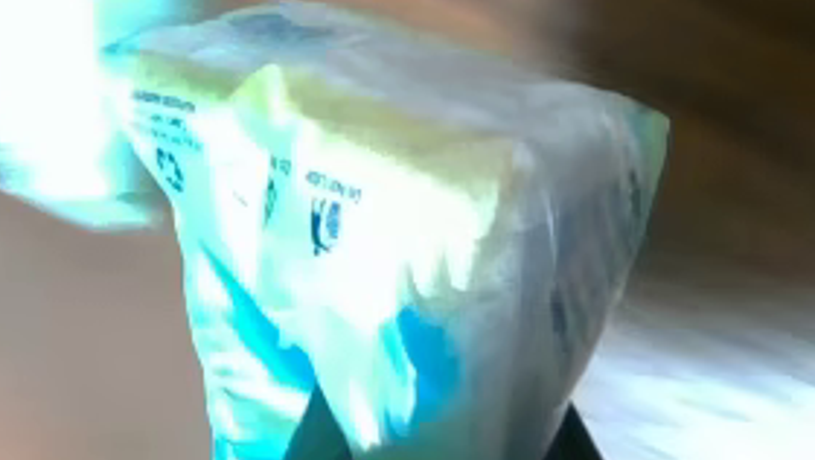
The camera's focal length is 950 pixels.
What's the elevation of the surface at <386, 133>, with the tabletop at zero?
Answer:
5.4 cm
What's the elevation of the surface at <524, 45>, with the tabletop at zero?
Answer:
0.0 cm
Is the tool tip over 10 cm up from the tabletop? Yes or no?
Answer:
No
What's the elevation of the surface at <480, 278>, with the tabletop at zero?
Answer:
5.8 cm
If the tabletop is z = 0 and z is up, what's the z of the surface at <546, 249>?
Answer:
5.1 cm
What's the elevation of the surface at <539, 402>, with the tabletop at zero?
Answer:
5.4 cm
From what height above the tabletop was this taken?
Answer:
10.9 cm
